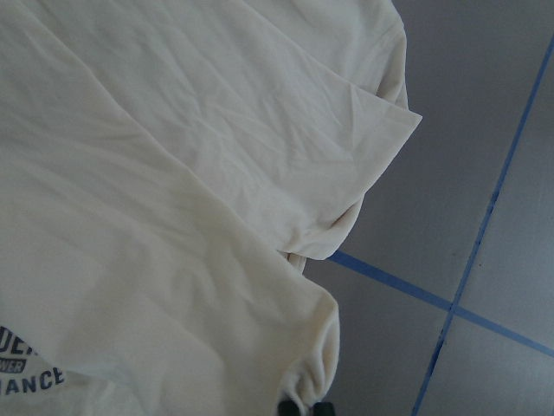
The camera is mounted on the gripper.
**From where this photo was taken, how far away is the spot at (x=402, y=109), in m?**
0.324 m

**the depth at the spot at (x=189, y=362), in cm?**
19.3 cm

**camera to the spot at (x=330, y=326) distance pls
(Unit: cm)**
17.4 cm

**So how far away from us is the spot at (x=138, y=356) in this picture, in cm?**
19.2 cm

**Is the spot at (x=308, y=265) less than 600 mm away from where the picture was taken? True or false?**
true

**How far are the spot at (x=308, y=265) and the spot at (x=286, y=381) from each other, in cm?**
14.7 cm

